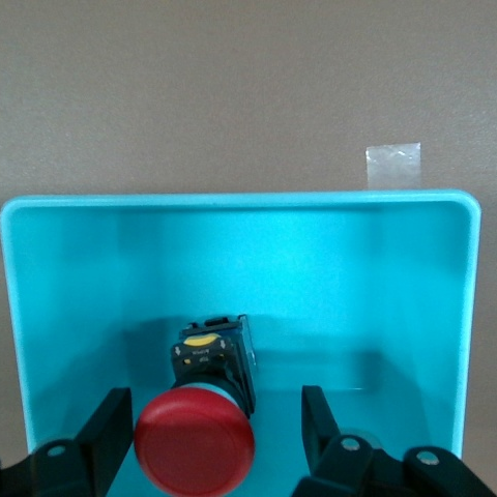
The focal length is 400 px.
Q1. Alignment to the yellow button located at (201, 341), two components please: lateral and vertical. [inches]
A1. That's 0.2 inches left and 1.1 inches up.

Q2. Tell me how far the end effector's fingertips are from the red button located at (194, 440). [inches]
A2. It's 1.8 inches.

